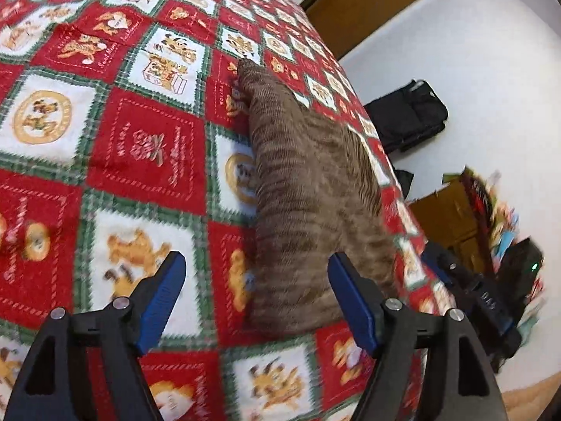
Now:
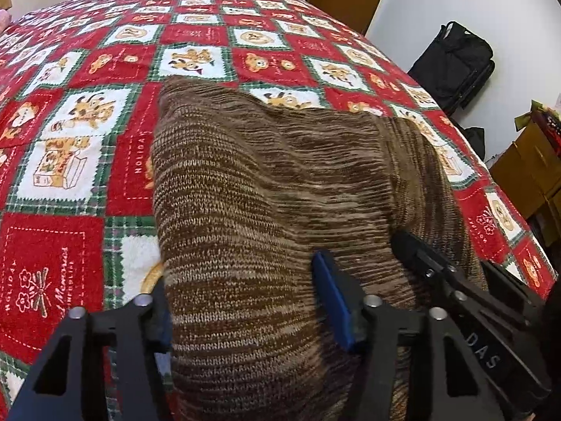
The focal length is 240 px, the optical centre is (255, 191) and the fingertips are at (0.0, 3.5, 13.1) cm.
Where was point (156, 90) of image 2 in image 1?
[223, 58]
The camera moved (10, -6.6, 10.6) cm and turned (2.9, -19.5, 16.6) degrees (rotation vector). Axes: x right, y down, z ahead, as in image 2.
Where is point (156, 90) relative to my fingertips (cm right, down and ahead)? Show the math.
Same point in image 1: (223, 58)
Lens distortion: large, but it mostly cancels out here
Without the rotation = (223, 58) rotated by (-2.9, 19.5, -16.6) degrees = (270, 77)
Disparity in x = 270 - 156 = 114 px
Pixels from centre = 270 - 255 = 15 px
Depth = (focal length × move right - pixels from centre × move ahead) / disparity = (240 × 10 - 15 × 10.6) / 114 = (2400 - 159) / 114 = 2241 / 114 = 19.7 cm
Right of the camera ≈ -9.3 cm
Down from the camera ≈ -9.5 cm
From the fingertips = (right, down, depth) - fingertips = (-9.3, -9.5, 19.7) - (0.0, 3.5, 13.1) = (-9.3, -13.0, 6.6) cm
Between the fingers? no
